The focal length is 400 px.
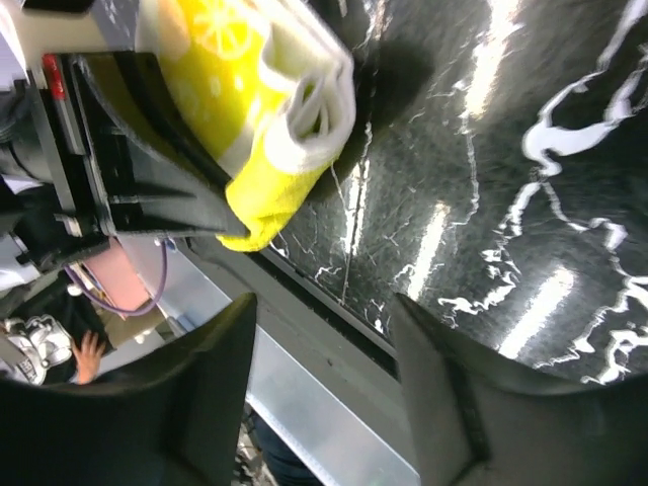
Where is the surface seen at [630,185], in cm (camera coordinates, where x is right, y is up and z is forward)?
(9.5, 1.9, 12.3)

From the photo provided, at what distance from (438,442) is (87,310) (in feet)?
5.796

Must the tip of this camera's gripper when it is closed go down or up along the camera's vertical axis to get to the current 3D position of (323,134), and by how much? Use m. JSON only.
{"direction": "up", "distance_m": 0.067}

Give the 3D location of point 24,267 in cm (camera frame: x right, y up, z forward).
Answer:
(-30.3, -2.0, 39.2)

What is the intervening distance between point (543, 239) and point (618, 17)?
0.254 ft

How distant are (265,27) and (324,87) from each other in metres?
0.041

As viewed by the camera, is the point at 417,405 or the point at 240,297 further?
the point at 240,297

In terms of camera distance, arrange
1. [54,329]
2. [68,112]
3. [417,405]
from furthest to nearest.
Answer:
[54,329] → [68,112] → [417,405]

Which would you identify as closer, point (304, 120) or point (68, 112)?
point (304, 120)

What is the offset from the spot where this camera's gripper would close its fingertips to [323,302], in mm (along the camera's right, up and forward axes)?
(-2, -26, 179)

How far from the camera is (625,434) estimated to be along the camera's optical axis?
0.036 m

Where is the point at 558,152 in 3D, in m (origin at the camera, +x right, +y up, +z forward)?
(0.078, 0.032, 0.133)

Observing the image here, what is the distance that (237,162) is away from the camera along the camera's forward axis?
235 mm

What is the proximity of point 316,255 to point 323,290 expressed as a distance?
3.5cm

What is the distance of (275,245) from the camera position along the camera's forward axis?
1.075 feet

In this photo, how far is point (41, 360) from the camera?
1.445 m

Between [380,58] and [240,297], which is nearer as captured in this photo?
[240,297]

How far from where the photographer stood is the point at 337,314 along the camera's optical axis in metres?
0.322

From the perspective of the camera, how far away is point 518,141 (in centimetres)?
14.0

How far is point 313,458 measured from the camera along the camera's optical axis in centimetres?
65.4

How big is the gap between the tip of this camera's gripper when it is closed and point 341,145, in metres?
0.065

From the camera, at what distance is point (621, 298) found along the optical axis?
0.477ft

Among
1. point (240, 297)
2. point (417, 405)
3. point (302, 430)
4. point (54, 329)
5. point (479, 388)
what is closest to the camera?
point (479, 388)

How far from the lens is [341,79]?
6.40 inches

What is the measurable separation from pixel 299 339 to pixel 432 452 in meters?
0.321

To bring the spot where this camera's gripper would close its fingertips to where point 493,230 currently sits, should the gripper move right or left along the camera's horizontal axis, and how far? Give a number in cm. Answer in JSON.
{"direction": "right", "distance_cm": 7.2}

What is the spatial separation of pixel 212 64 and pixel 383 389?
0.269m
